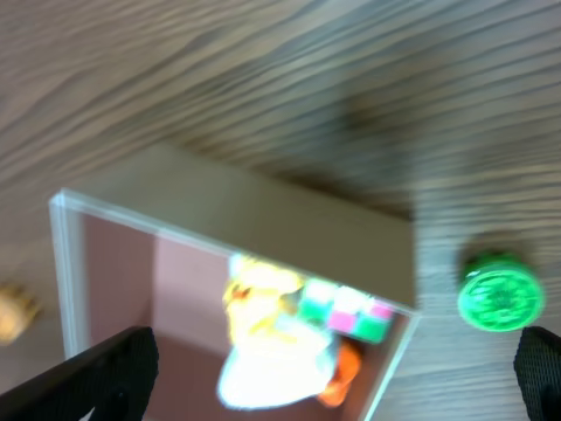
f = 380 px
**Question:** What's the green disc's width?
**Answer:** 2.0 inches.

